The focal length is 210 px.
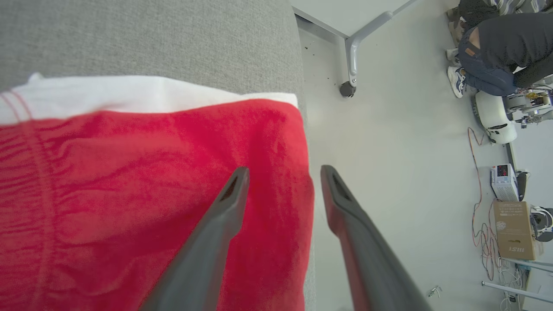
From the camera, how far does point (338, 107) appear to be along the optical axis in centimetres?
91.1

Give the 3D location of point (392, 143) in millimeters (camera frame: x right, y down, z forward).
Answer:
(617, -62, 1114)

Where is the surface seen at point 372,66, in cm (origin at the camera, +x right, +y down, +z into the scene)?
(51.3, -47.2, 111.7)

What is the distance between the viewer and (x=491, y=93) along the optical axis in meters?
1.601

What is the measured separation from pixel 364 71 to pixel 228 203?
1180mm

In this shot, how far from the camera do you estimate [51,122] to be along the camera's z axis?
0.113 m

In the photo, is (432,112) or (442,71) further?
(442,71)

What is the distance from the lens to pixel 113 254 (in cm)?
11.8

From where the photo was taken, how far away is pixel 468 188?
5.270ft

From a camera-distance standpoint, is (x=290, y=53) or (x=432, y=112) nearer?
(x=290, y=53)

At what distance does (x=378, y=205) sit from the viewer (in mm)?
968

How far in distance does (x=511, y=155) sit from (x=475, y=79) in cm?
152.5

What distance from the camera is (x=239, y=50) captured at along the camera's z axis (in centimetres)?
19.5

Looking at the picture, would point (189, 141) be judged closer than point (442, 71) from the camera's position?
Yes

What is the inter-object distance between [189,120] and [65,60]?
0.076m

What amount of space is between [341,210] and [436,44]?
90.24 inches

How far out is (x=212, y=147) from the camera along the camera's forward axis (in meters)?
0.154

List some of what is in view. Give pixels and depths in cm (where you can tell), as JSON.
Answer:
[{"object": "floor", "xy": [389, 182], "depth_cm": 104.4}, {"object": "white band", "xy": [150, 90]}]
